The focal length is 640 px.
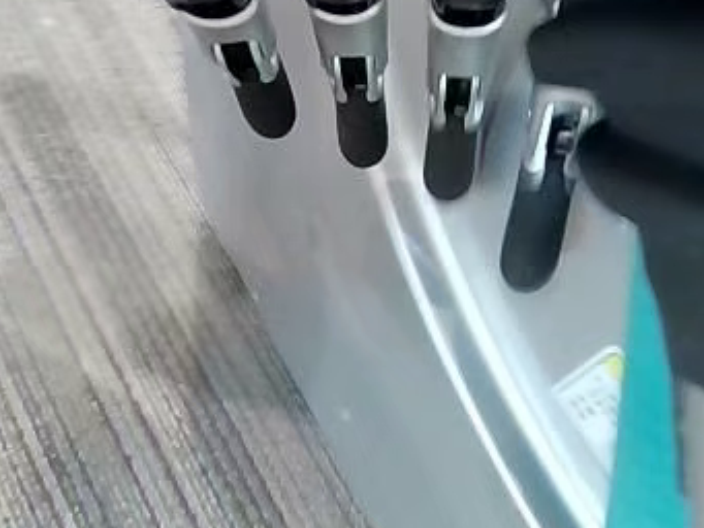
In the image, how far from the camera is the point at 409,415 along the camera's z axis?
9.86 inches

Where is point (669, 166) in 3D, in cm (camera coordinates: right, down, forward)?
(3.1, -1.0, 6.0)

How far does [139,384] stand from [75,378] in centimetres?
3.0

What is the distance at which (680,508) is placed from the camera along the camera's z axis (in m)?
0.125

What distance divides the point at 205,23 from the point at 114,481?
242mm

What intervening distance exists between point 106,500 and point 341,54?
0.258m

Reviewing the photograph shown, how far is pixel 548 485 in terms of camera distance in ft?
0.617

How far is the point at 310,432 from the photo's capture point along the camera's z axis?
0.349m

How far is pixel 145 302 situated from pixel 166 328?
0.065 ft

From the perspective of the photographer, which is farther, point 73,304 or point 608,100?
point 73,304

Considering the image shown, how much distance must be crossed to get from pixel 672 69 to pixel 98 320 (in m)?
0.354

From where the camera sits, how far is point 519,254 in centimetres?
16.4

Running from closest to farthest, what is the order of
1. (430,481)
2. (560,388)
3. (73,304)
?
(560,388), (430,481), (73,304)

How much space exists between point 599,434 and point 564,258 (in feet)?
0.158

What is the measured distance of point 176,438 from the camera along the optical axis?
13.40 inches

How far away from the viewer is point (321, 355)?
0.314 metres

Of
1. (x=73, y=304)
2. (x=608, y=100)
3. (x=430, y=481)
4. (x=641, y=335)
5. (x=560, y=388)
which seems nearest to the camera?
(x=608, y=100)

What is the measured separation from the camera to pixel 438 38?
0.142 m

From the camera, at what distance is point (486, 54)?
143 millimetres

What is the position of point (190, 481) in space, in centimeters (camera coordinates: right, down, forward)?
(-7.8, 10.8, 33.1)

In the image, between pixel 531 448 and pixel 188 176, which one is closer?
pixel 531 448

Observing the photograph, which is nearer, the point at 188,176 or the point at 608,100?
the point at 608,100

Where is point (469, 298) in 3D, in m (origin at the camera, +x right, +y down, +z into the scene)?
(0.037, 0.011, 0.196)
